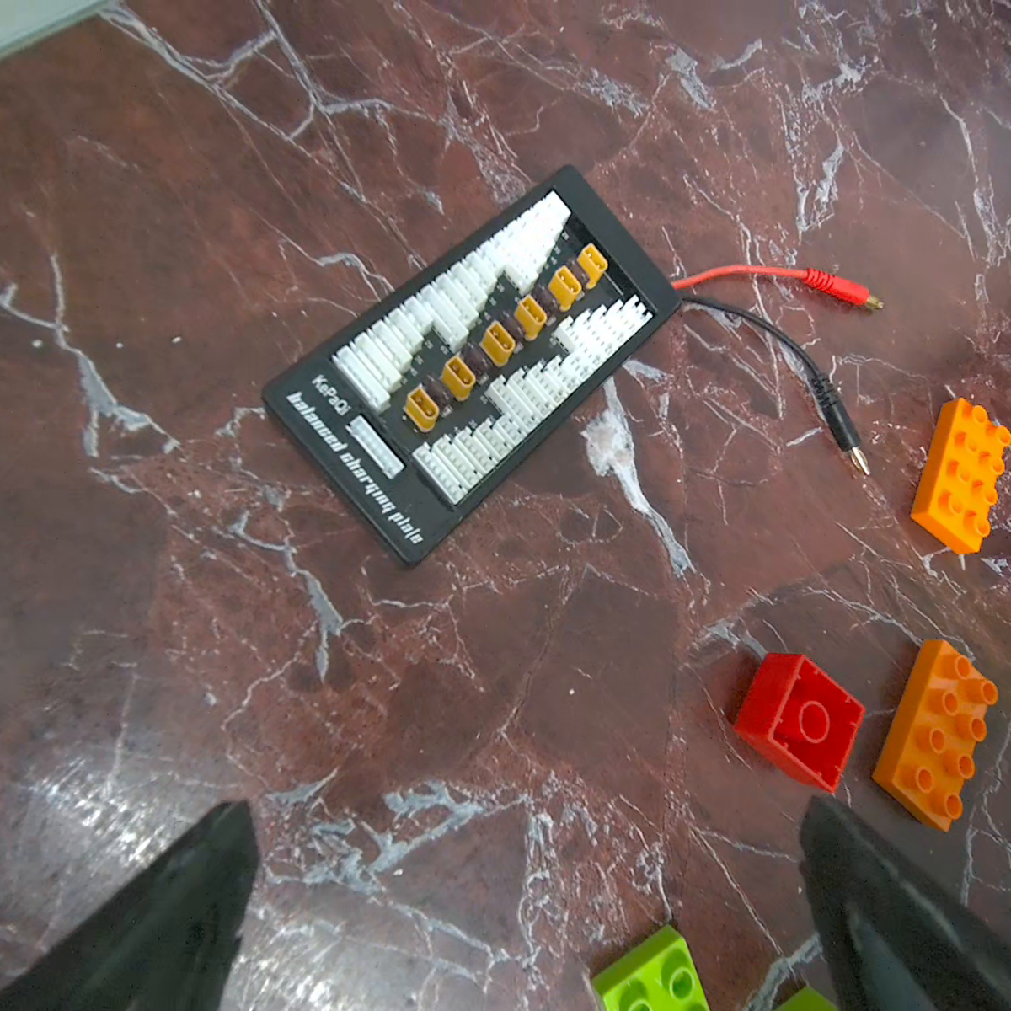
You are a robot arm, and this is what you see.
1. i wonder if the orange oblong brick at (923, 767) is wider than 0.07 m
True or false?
false
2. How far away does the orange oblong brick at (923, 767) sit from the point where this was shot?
about 21.9 cm
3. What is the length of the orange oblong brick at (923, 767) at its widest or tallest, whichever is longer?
about 6.4 cm
